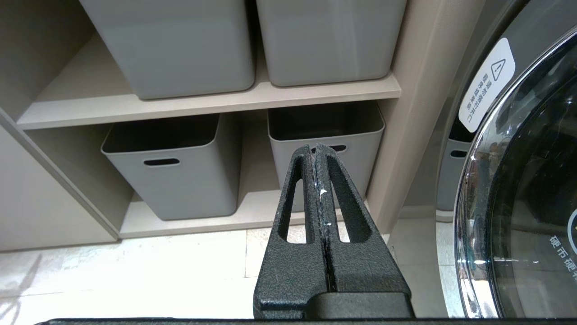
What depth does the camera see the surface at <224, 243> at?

828 millimetres.

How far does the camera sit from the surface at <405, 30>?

492 millimetres.

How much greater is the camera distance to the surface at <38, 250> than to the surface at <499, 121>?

537 millimetres.

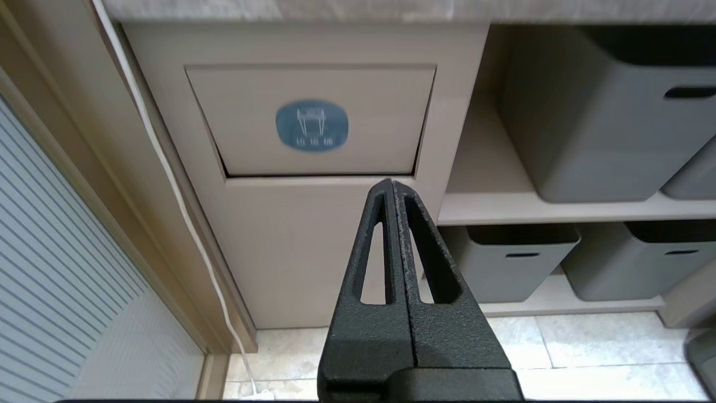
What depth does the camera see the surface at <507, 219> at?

712 millimetres.

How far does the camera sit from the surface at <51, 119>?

388 millimetres.

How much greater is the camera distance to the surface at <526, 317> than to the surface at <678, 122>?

469 millimetres.

